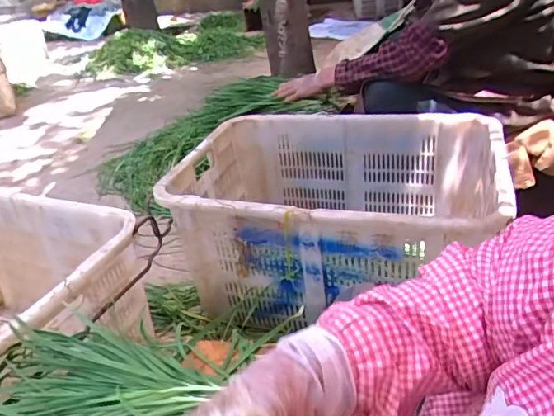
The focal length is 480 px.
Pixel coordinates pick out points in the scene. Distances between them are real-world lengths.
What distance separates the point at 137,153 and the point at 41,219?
0.838 meters

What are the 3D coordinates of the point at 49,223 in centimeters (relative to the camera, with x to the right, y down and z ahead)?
(-47.4, 3.2, 100.5)

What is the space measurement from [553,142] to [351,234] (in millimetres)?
644

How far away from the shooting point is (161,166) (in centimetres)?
160.1

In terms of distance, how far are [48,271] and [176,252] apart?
346mm

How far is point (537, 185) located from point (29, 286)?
1.244 metres

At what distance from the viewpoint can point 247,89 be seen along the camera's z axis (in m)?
1.395

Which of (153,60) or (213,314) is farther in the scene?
(153,60)

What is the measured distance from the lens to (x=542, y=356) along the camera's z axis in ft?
0.863

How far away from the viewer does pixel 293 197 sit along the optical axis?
51.42 inches

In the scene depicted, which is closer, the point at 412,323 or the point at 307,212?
the point at 412,323

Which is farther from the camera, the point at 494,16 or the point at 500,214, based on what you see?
the point at 494,16

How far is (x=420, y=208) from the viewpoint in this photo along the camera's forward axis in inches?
46.94

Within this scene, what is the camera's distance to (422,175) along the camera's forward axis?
1157 millimetres

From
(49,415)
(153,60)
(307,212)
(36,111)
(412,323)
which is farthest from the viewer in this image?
(153,60)

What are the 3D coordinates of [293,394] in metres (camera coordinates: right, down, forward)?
(0.010, 0.111, 0.289)

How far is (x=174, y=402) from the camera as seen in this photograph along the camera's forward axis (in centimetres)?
54.6

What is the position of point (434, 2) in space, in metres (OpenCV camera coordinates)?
(0.347, -0.451, 1.064)

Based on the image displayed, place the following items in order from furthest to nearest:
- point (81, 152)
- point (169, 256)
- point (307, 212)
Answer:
point (81, 152), point (169, 256), point (307, 212)

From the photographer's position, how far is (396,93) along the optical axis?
1.170 meters

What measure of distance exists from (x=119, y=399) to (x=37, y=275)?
66.3 centimetres

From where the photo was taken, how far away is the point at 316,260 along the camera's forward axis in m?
0.891

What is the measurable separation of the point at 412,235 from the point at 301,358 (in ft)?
1.697
